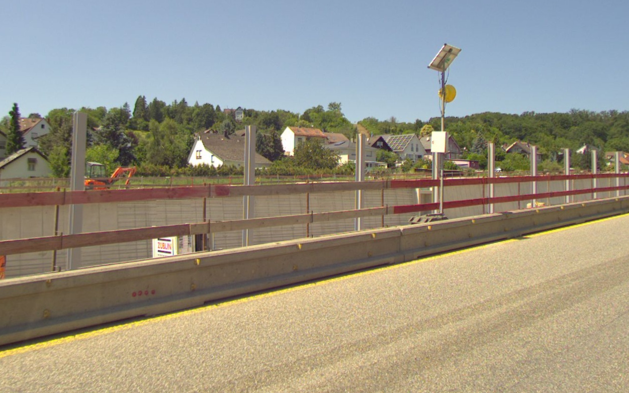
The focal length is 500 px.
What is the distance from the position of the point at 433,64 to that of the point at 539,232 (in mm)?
4264

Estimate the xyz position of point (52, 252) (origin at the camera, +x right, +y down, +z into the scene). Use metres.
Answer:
(-16.24, 3.37, 29.54)

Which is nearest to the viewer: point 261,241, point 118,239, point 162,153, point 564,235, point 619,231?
point 564,235

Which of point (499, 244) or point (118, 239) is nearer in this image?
point (499, 244)

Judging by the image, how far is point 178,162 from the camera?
74060 millimetres

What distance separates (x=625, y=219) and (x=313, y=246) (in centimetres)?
2596

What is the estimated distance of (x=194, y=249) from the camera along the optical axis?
2752 centimetres

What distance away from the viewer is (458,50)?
1018 cm

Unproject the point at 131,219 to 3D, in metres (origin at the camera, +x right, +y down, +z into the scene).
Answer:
(-12.69, 1.58, 33.60)

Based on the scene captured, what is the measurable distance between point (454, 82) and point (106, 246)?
27.9 meters

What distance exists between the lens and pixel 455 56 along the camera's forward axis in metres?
10.2

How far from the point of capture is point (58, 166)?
5513 centimetres

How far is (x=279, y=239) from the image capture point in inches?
1697

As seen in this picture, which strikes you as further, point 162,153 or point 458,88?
point 162,153

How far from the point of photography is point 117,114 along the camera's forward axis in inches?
2937

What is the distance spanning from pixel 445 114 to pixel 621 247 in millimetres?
3736

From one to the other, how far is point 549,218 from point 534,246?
3.16 meters

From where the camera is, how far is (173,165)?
61.0 metres

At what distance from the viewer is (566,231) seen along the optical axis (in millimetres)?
11757

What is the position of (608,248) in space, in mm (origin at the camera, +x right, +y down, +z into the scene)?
(5056, 828, 9497)

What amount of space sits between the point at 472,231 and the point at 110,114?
243 ft

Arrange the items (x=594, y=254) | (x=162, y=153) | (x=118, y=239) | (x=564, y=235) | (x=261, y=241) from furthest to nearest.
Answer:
(x=162, y=153), (x=261, y=241), (x=118, y=239), (x=564, y=235), (x=594, y=254)

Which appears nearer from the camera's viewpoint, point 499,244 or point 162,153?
point 499,244
